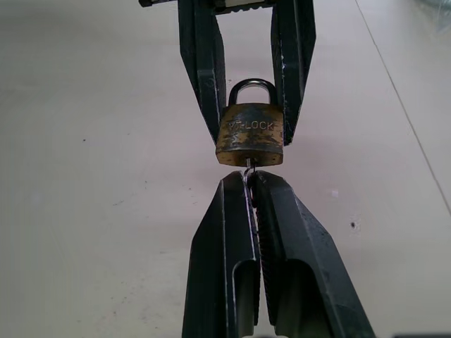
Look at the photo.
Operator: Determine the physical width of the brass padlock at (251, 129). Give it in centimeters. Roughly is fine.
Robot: 2 cm
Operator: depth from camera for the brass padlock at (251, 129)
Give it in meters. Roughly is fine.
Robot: 0.10 m
